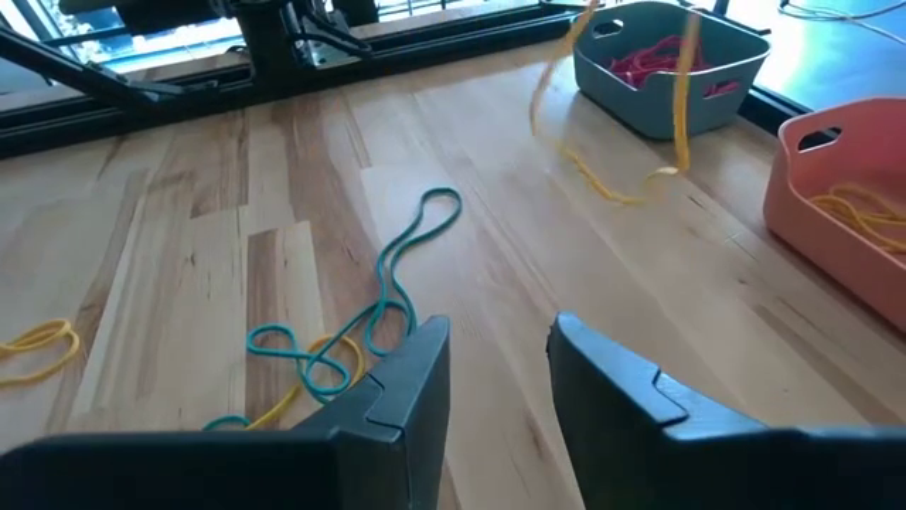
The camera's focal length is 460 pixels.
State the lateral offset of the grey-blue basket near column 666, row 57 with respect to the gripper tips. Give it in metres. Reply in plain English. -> Something like 0.17 meters to the right.
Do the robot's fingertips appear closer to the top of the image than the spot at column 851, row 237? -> No.
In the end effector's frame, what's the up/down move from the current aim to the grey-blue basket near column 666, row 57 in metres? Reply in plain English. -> Should be 0.08 meters up.
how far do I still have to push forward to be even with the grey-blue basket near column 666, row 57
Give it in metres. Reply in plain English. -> 0.34 meters ahead.
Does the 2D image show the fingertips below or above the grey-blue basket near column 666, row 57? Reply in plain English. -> The fingertips appear below the grey-blue basket near column 666, row 57 in the 2D image.
